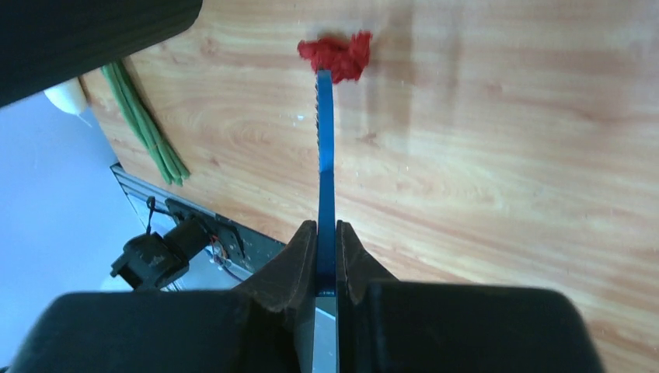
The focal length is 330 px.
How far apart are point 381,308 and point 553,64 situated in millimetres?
219

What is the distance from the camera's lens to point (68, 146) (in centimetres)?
66.8

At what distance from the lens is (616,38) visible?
0.170m

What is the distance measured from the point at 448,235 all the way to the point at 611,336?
14.7 centimetres

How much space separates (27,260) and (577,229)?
0.897 metres

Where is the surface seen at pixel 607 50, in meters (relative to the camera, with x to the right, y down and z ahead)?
(0.149, -0.071, 0.175)

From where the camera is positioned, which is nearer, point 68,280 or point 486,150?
point 486,150

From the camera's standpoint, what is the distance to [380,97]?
0.875 ft

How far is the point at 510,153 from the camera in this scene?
0.233m

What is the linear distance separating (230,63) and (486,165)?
263mm

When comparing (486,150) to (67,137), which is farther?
(67,137)

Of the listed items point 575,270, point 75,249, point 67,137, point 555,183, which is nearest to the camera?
point 555,183

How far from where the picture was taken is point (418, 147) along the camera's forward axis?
10.71 inches

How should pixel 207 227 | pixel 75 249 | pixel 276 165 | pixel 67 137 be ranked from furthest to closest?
pixel 75 249 → pixel 67 137 → pixel 207 227 → pixel 276 165

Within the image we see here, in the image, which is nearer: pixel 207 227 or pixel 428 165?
pixel 428 165

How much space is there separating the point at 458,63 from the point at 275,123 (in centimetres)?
19.6

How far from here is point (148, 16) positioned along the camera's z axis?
0.275 m

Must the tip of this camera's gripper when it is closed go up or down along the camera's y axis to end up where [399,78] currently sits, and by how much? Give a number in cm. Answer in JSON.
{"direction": "up", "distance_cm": 9.7}

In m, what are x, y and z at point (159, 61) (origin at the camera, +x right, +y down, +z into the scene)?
(-0.207, -0.154, 0.412)

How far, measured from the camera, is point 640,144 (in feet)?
0.618

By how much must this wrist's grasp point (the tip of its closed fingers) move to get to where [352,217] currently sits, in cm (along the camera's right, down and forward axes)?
(3.5, 1.8, 22.1)

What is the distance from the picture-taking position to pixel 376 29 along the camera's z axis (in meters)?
0.237

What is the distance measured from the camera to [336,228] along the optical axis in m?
0.125

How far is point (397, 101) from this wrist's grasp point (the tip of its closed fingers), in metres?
0.152

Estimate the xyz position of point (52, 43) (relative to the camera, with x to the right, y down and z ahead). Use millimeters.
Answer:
(-184, -95, 222)

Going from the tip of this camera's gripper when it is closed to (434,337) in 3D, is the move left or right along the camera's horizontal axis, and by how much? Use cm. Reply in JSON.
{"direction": "right", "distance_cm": 1.6}

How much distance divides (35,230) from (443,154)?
2.590 feet
